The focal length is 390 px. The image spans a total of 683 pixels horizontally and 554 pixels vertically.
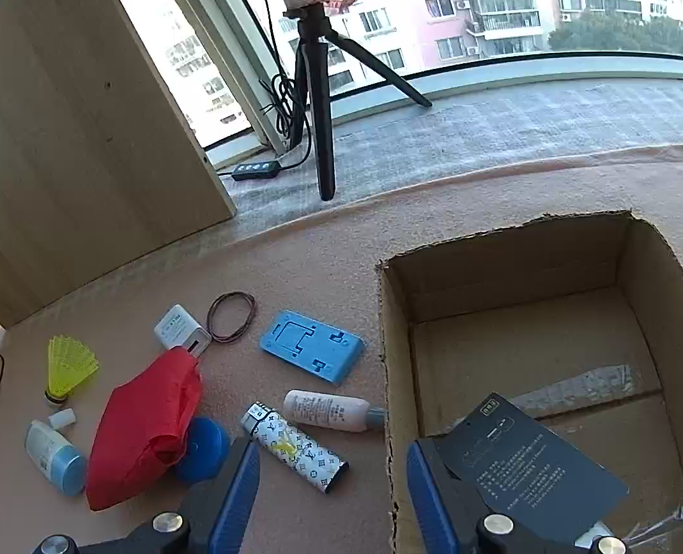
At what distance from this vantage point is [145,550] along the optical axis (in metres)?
0.057

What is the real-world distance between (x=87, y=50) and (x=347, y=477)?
0.456 metres

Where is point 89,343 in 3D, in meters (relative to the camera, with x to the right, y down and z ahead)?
(-0.300, 0.068, 0.396)

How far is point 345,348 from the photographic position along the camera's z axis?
26.2 centimetres

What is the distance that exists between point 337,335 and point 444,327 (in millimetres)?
74

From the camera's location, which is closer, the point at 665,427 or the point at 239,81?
the point at 665,427

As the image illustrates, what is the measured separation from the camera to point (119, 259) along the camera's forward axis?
466 mm

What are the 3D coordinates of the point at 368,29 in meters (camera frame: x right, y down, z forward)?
(0.036, -0.325, 0.439)

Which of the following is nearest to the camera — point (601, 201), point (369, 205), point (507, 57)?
point (601, 201)

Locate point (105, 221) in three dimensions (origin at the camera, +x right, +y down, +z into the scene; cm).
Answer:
(-29.0, -8.1, 42.8)

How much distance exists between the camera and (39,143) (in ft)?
1.154

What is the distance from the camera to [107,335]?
0.390m

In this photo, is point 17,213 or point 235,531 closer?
point 235,531

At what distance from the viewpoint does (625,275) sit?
211 mm

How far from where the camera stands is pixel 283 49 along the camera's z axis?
41.6 cm

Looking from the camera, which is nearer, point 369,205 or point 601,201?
point 601,201

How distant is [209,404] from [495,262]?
0.228 meters

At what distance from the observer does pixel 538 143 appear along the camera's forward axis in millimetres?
353

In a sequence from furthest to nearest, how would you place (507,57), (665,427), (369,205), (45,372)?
1. (507,57)
2. (45,372)
3. (369,205)
4. (665,427)

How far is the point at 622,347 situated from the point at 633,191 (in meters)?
0.167

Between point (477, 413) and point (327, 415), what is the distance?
0.290 feet

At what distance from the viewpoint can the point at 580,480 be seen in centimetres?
13.9

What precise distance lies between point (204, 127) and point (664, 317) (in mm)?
563
